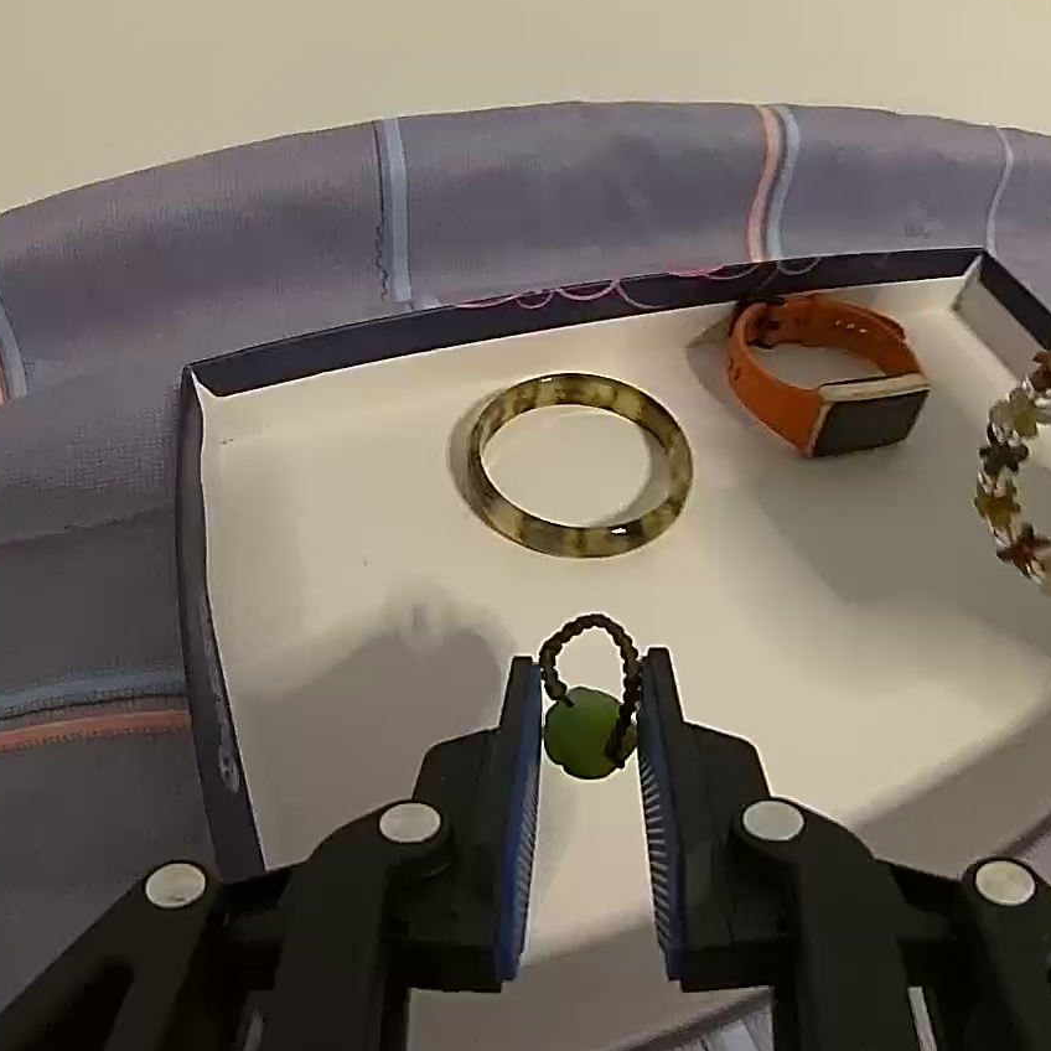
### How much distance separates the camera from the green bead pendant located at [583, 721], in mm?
That's 123 millimeters.

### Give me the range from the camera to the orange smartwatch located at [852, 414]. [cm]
Its depth is about 22 centimeters.

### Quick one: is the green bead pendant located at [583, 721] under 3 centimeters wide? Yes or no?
Yes.

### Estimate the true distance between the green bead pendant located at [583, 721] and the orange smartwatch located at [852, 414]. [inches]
Looks like 5 inches.

